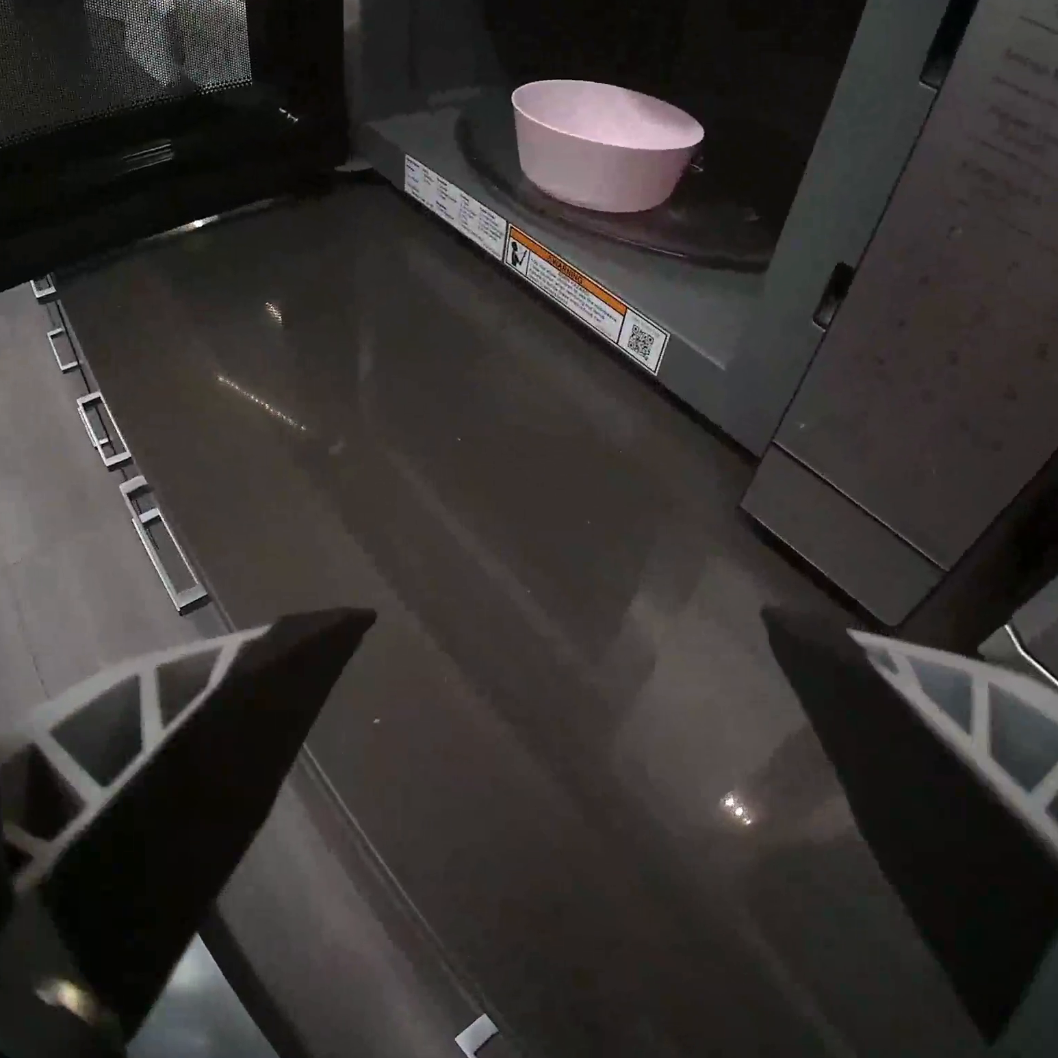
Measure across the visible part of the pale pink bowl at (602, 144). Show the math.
Real span ≈ 10.2 cm
Edges: (515, 127), (687, 167)
Apparent span = √((687 - 515)² + (167 - 127)²) = 177 px
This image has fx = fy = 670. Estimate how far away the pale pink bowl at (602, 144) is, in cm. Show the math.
Distance from the camera = focal length · real span / apparent span = 670 · 10.2 / 177 = 38.6 cm
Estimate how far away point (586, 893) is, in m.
0.199
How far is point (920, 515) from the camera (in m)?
0.237
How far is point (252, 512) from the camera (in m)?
0.282
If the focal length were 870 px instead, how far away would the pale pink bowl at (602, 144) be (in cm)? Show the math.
Distance from the camera = focal length · real span / apparent span = 870 · 10.2 / 177 = 50.1 cm
